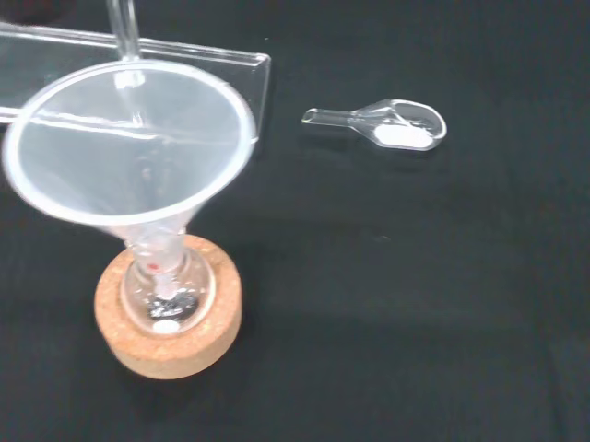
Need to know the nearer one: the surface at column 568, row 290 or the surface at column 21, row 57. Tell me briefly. The surface at column 568, row 290, I think.
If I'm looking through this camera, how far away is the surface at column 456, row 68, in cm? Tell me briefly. The depth is 47.8 centimetres.
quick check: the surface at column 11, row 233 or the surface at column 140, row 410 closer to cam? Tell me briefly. The surface at column 140, row 410 is the nearer one.
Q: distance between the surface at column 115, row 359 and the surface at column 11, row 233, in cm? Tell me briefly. Looks like 11.5 centimetres.
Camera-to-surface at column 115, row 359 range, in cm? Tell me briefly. It's roughly 32.5 centimetres from the lens.
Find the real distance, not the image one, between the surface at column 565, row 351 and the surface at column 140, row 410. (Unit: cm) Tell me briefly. They're about 25.2 centimetres apart.
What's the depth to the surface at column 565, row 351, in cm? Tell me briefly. Estimated at 34.6 centimetres.
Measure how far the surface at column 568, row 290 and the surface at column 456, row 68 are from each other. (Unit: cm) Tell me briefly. The distance is about 21.0 centimetres.
